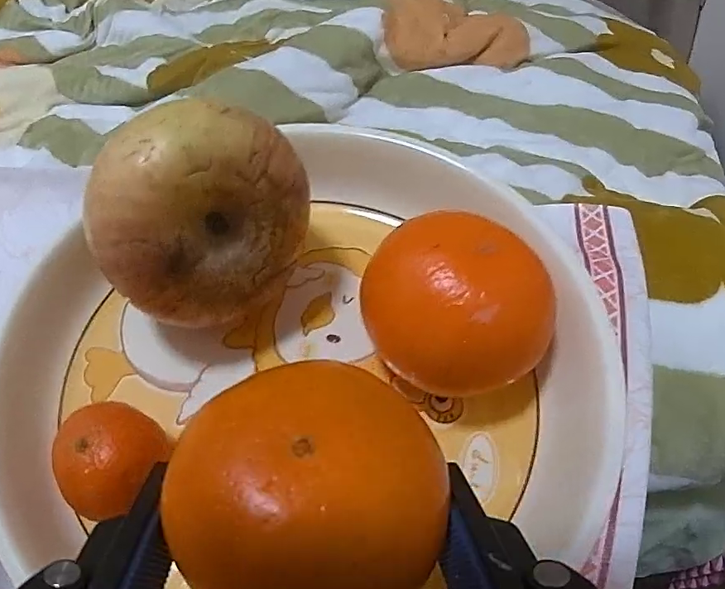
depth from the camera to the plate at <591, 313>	0.147 m
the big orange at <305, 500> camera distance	0.077 m
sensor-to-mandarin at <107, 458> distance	0.115 m
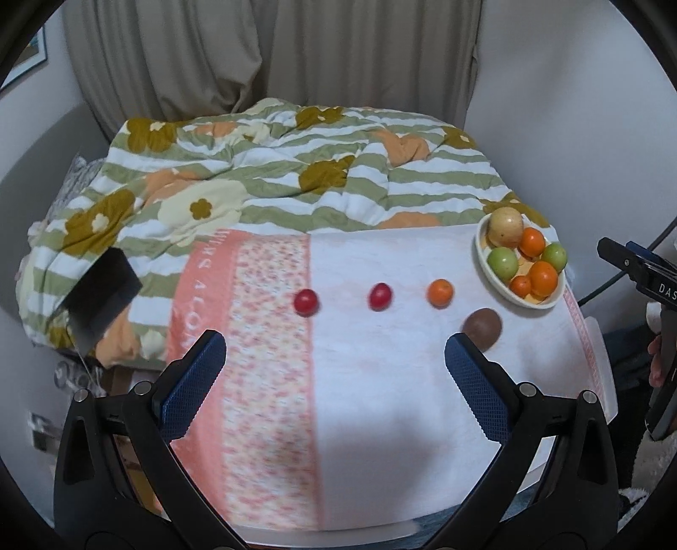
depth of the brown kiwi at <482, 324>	0.282 m
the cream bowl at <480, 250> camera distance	0.356 m
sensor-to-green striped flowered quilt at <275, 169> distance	0.785 m
